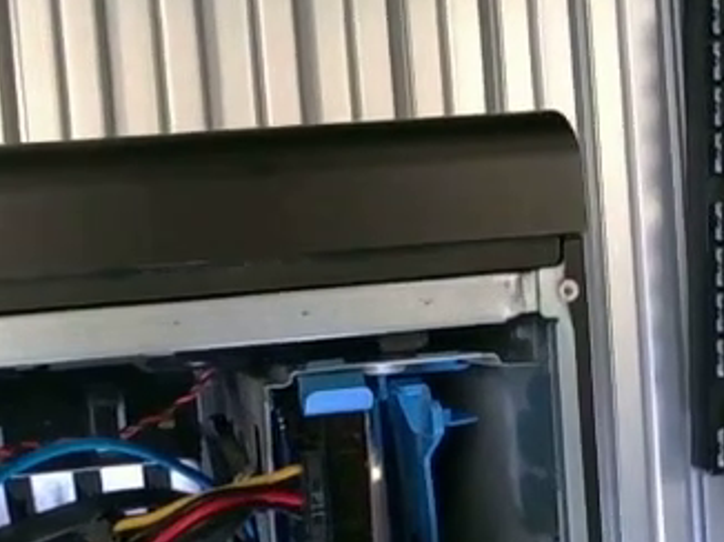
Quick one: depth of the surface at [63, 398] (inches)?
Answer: 9.5 in
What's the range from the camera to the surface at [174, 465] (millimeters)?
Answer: 236 mm
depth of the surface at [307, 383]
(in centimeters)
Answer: 20.5 cm
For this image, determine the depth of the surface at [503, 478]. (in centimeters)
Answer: 25.2 cm
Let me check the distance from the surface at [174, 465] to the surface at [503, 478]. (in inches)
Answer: 3.7 in
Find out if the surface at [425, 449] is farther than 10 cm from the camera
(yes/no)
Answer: Yes
